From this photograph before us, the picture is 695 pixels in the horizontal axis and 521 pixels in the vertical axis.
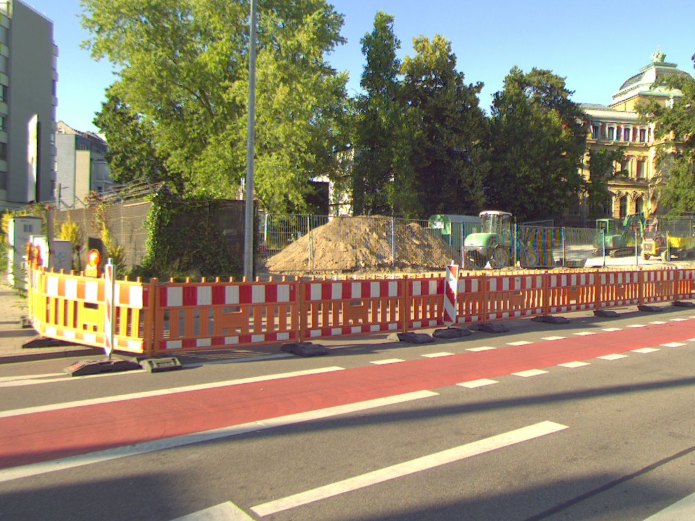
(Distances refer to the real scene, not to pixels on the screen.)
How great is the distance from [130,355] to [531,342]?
6.18 metres

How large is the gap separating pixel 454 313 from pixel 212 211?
6184 millimetres

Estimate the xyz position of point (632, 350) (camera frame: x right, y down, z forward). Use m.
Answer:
(4.34, 1.32, 8.93)

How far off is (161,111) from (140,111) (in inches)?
63.8

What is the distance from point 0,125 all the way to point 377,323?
7553 centimetres

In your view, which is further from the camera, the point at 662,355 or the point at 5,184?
the point at 5,184

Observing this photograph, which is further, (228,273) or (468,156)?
(468,156)

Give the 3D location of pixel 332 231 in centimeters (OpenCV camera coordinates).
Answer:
(-52, -110, 2320)

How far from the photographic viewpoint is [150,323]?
10985mm

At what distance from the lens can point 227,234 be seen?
15.0 meters

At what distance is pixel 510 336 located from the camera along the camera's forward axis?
10601 millimetres

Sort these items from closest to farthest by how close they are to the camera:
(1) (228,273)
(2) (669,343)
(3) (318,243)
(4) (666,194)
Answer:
(2) (669,343) < (1) (228,273) < (3) (318,243) < (4) (666,194)

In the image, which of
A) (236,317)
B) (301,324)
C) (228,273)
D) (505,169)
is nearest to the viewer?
(301,324)

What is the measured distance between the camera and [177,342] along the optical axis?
836 cm

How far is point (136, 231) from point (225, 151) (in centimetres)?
2458

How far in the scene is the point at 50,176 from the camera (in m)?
82.4

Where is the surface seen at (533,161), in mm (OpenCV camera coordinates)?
(15226, -7776, 48239)

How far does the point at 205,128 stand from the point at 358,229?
2101 cm

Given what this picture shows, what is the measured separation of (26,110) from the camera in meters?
76.1

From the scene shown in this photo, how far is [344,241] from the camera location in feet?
73.3

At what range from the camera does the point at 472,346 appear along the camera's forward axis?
946cm

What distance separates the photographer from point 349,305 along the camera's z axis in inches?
558

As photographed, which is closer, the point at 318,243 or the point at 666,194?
the point at 318,243
